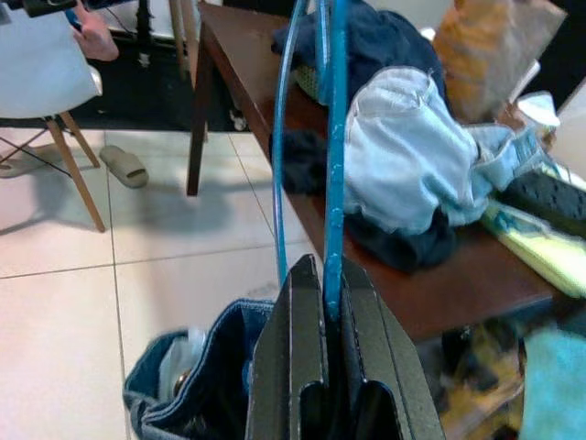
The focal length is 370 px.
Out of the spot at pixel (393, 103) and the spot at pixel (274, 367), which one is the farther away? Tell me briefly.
Looks like the spot at pixel (393, 103).
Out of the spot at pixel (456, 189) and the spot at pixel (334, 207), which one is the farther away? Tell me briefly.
Looks like the spot at pixel (456, 189).
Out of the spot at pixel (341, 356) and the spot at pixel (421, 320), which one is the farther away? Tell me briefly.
Looks like the spot at pixel (421, 320).
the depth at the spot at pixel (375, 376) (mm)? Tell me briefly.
Depth: 65 mm.
